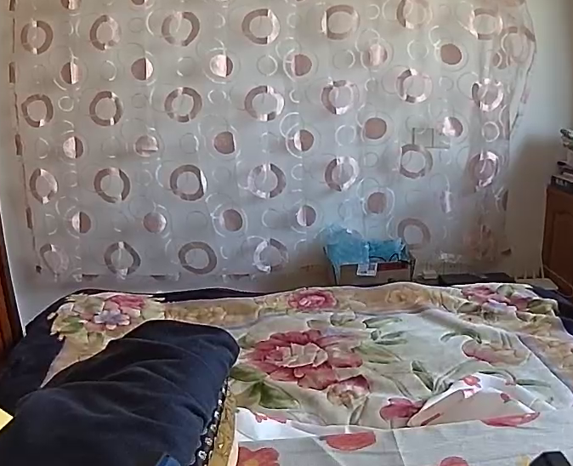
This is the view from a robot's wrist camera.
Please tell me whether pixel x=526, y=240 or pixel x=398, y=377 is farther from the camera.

pixel x=526, y=240

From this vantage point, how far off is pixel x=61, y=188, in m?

2.05 m

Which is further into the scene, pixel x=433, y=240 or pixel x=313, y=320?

pixel x=433, y=240

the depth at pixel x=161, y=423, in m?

0.30 m

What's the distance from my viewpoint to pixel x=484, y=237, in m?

2.17 m

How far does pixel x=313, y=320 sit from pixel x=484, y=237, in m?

1.17 m

